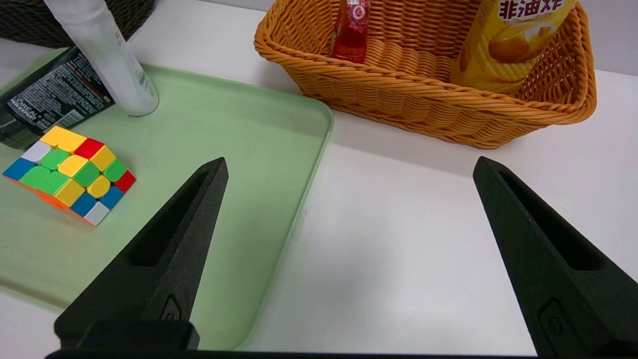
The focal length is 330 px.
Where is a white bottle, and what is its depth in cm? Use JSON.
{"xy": [85, 19], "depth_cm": 26.3}
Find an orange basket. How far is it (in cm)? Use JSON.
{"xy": [393, 90], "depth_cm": 27.9}
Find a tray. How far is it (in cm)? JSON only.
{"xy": [220, 117], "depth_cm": 36.6}
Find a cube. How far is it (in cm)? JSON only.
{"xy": [70, 170], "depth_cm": 25.2}
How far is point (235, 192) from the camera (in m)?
0.313
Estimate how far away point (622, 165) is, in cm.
33.9
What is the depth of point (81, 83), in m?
0.338
